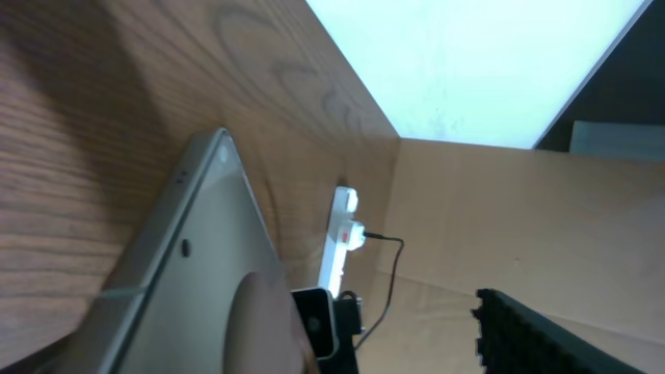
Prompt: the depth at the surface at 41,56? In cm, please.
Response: ~18.4 cm

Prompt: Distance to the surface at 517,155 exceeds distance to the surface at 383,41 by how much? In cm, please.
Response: ~40.6 cm

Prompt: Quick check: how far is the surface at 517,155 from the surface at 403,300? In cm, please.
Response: ~50.7 cm

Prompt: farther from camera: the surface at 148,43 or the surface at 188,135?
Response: the surface at 188,135

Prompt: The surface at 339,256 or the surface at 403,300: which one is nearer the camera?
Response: the surface at 339,256

